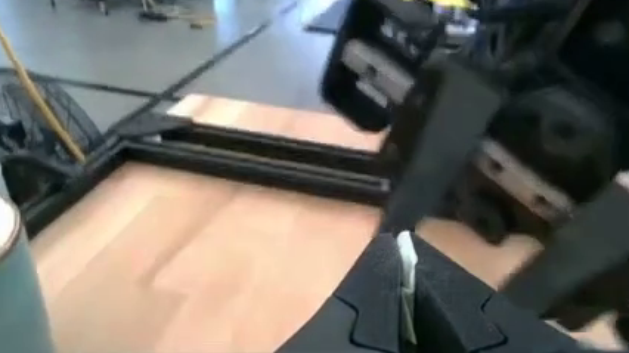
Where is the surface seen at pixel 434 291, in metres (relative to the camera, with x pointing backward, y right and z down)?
(-0.075, 0.019, 0.018)

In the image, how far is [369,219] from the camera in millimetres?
448

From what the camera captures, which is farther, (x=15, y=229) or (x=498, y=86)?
(x=15, y=229)

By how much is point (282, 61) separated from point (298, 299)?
2.94 m

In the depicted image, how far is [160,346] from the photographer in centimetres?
33.0

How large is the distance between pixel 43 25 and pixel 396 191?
4117mm

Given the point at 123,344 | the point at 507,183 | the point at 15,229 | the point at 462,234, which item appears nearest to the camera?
the point at 507,183

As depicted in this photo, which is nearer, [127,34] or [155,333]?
[155,333]

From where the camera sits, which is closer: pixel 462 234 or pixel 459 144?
pixel 459 144

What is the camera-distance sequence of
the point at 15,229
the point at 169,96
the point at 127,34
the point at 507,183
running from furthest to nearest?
the point at 127,34 → the point at 169,96 → the point at 15,229 → the point at 507,183

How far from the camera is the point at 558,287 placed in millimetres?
133

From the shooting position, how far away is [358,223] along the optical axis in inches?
17.36

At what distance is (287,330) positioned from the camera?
342mm

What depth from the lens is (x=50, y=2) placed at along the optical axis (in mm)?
4086

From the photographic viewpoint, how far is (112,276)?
384mm

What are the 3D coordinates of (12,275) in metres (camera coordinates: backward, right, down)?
(-0.248, -0.150, 0.049)

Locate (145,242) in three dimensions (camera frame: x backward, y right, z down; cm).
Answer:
(-41.7, -14.2, 5.6)

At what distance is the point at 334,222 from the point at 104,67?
2916 mm

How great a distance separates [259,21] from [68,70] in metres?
1.50

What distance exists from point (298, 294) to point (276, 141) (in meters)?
0.21

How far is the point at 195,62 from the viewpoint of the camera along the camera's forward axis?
308.3cm

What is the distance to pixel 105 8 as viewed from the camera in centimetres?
399.1

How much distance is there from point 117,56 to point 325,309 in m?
3.38
